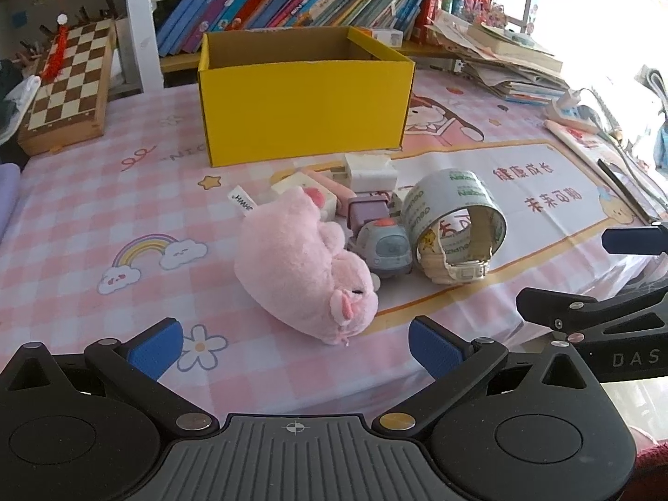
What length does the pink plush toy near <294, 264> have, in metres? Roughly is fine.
0.11 metres

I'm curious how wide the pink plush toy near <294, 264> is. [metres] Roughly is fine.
0.07 metres

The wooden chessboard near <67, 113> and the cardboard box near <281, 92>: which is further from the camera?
the wooden chessboard

